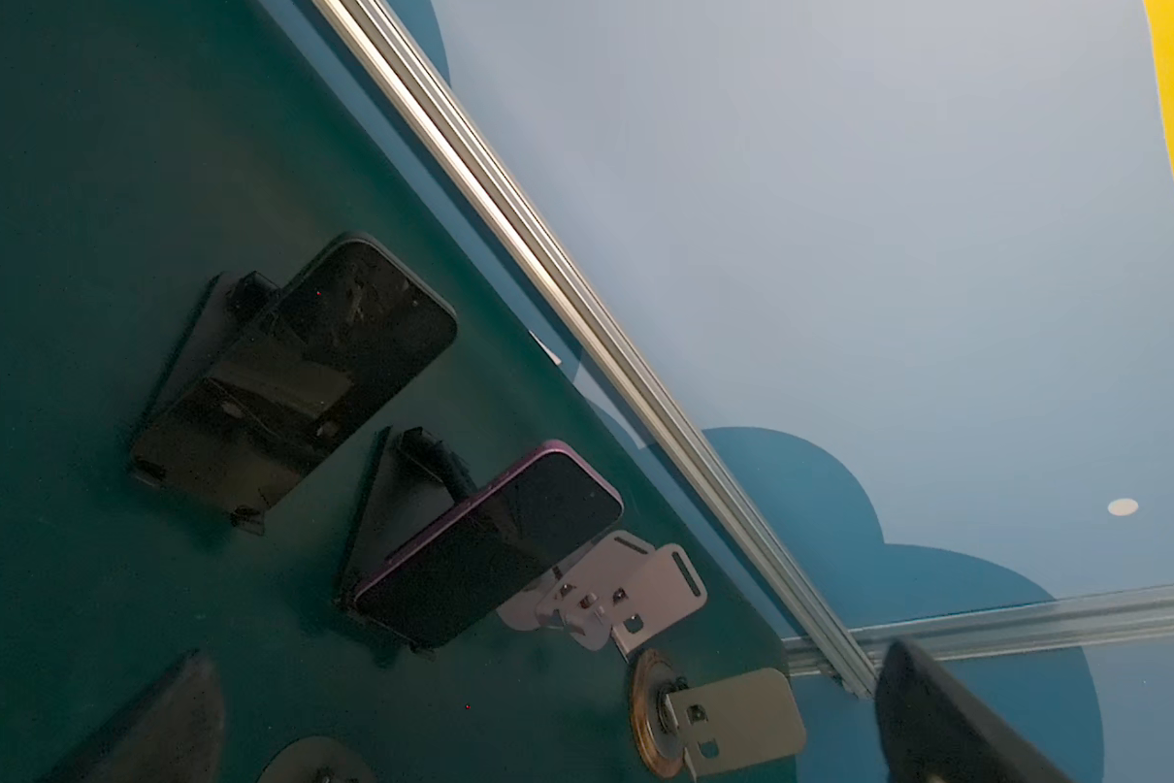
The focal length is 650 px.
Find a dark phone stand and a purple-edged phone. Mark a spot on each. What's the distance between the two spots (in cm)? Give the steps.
Dark phone stand: at (237, 295), depth ~ 36.9 cm
Purple-edged phone: at (547, 505), depth ~ 33.9 cm
Difference across the image ~ 20.4 cm
Depth difference = 36.9 - 33.9 = 3.0 cm
Total distance = sqrt(difference across the image**2 + depth difference**2) = sqrt(20.4**2 + 3.0**2) = 20.6 cm
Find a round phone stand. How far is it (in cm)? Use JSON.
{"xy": [314, 764], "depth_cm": 32.5}
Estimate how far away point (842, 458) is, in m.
0.657
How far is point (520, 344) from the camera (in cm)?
60.2
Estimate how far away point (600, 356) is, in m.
0.564
